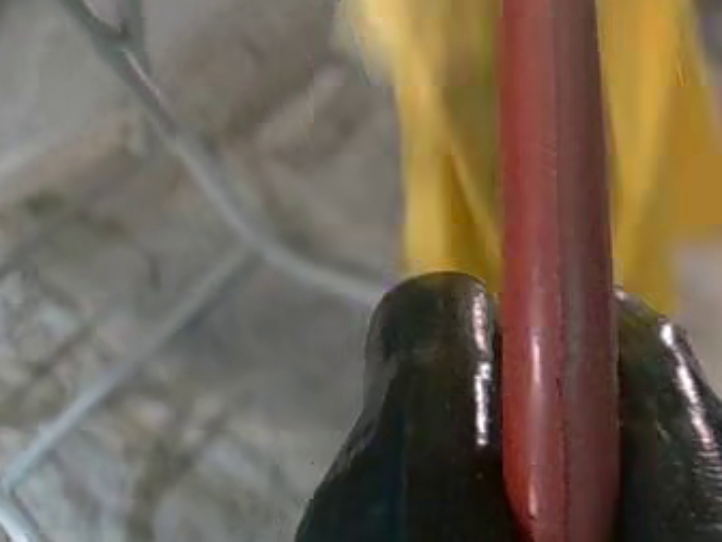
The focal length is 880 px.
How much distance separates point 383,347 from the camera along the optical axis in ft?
0.26

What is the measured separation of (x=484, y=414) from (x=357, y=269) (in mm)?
985

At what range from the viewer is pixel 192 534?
2.928 ft

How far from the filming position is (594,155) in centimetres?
7.2

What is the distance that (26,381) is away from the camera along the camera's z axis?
104.1cm

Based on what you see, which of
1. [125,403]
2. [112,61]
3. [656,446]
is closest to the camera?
[656,446]

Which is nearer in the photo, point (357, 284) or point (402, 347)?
point (402, 347)

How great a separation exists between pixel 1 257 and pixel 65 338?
19.2cm

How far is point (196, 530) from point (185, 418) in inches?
5.04

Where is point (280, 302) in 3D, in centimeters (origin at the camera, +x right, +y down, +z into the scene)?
(-9.1, 3.7, 104.3)

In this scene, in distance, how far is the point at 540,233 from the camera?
69 mm

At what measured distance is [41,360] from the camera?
41.55 inches

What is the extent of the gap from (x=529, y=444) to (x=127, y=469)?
3.091ft

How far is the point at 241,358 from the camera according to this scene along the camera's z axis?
1006 mm

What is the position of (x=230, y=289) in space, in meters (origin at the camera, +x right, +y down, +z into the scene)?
(-0.152, 0.022, 1.071)

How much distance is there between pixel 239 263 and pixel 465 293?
3.179ft

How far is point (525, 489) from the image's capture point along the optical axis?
62 millimetres

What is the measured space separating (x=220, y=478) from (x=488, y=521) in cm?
89.6

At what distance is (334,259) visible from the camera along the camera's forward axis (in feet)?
3.51

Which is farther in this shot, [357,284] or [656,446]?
[357,284]

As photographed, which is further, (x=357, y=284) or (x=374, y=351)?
(x=357, y=284)

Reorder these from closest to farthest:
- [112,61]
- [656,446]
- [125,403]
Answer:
[656,446], [112,61], [125,403]

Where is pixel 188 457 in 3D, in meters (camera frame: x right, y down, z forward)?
(-0.178, 0.194, 0.944)
